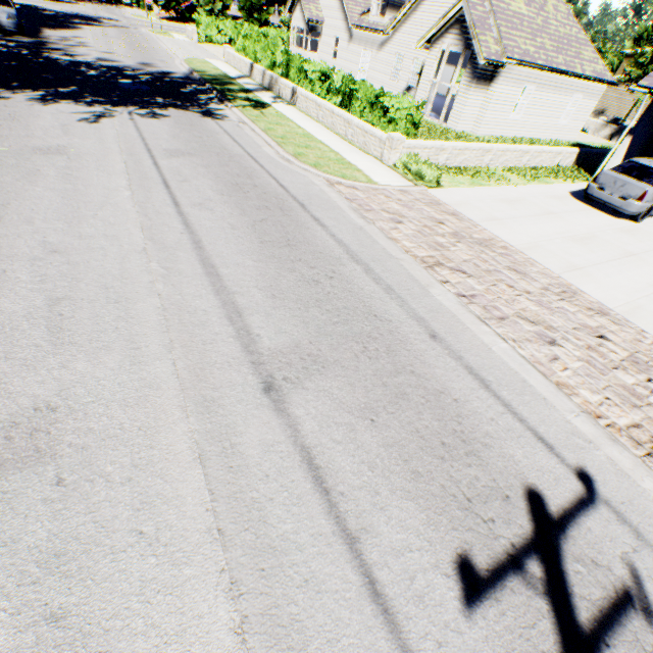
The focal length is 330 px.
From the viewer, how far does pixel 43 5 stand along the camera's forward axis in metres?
31.6

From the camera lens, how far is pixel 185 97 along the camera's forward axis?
13898 millimetres

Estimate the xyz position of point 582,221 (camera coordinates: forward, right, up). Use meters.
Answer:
(10.33, 8.08, 3.31)

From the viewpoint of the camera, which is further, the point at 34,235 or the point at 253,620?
the point at 34,235

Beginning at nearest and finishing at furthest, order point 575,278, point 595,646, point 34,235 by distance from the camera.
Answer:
point 595,646, point 34,235, point 575,278

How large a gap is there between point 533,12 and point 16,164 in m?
24.7

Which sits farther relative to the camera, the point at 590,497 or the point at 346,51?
the point at 346,51

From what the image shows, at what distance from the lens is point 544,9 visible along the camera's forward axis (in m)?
18.2

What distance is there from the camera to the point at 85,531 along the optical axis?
262 cm

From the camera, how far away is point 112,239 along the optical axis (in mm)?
5570

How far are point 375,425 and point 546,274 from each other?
5988 millimetres

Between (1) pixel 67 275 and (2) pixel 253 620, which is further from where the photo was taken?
(1) pixel 67 275

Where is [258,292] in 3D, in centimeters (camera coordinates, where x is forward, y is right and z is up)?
(517, -107, 54)

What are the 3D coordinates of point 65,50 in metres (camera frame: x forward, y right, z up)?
(17.11, -13.66, 14.46)

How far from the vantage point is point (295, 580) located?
2.61 metres

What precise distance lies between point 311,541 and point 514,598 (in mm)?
1773

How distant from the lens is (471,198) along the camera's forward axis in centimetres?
1024

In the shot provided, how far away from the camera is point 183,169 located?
822 cm

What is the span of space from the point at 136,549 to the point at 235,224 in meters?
5.54

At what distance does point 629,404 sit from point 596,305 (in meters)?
2.76

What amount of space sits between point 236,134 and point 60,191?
259 inches

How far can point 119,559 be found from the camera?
99.6 inches

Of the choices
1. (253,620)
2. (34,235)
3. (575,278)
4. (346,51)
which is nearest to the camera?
(253,620)
